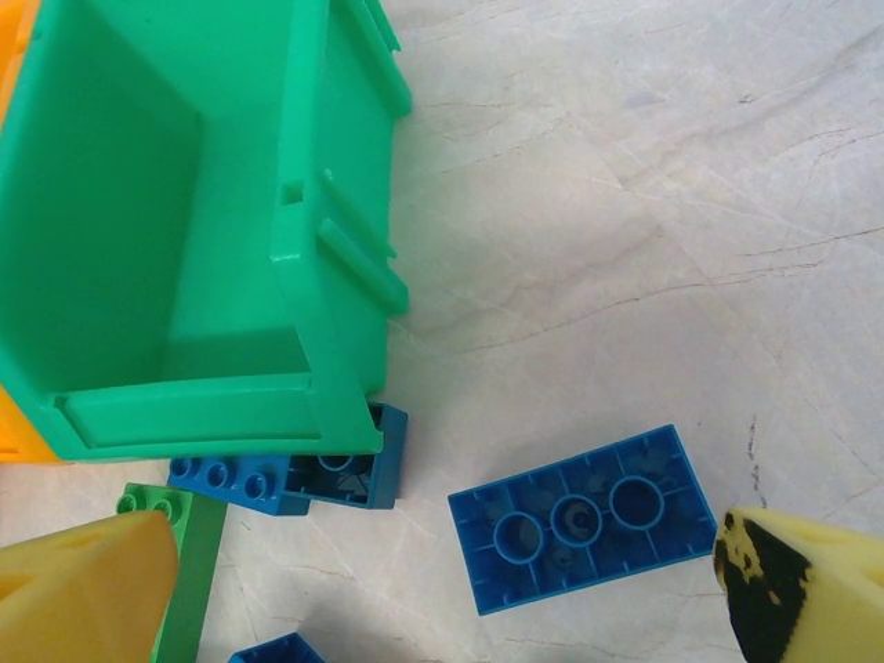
Does moving the glossy green bin at (200, 290) to where the studded blue brick at (612, 511) is mean moving it farther from the camera or closer to the camera?
(A) farther
(B) closer
(B)
Look at the green brick at (195, 514): is the studded blue brick at (612, 511) to its left or its right in the photo?
(A) left
(B) right
(B)
Pick right or left: where is the studded blue brick at (612, 511) relative to the glossy green bin at (200, 290) in the photo?
(A) right
(B) left
(A)
What vertical direction in the picture is the studded blue brick at (612, 511) from the glossy green bin at (200, 290), up or down?
(A) up
(B) down
(B)
Is the studded blue brick at (612, 511) too wide to grasp if the fingers open to 2 cm?
(A) Yes
(B) No
(A)
Toward the green brick at (195, 514), does the glossy green bin at (200, 290) need to move up or down in the image?
(A) up
(B) down
(B)
